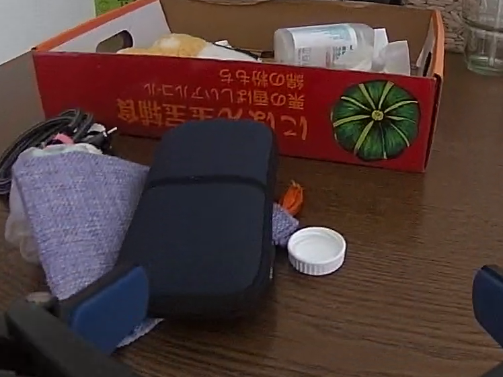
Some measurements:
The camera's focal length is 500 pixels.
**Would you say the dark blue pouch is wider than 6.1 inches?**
no

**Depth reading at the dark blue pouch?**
9 inches

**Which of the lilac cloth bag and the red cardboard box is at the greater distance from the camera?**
the red cardboard box

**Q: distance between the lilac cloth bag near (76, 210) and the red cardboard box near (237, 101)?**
6 inches

